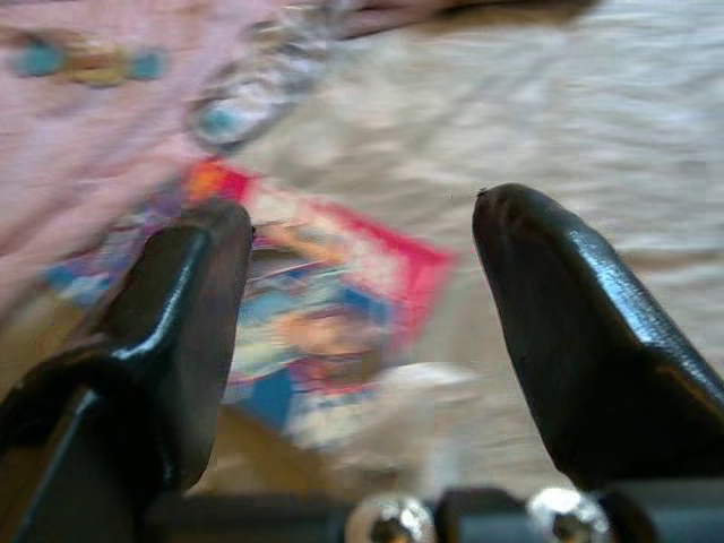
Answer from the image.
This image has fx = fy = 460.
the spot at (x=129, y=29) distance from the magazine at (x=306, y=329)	37.9 cm
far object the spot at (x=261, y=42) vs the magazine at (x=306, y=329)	the spot at (x=261, y=42)
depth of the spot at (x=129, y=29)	44.3 cm
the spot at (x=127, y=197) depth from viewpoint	32.8 cm
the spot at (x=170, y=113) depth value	38.1 cm
